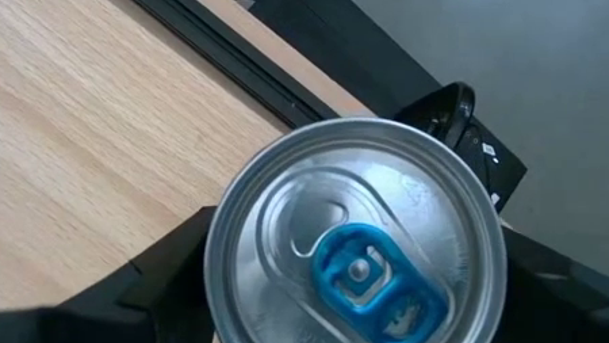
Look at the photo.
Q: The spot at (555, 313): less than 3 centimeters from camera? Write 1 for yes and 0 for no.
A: 0
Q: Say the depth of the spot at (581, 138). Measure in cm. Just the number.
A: 117.0
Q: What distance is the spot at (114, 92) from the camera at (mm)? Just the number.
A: 196
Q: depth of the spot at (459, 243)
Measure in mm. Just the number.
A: 79
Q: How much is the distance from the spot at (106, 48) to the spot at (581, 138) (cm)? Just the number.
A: 127.6
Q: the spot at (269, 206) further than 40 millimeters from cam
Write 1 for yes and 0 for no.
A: 1
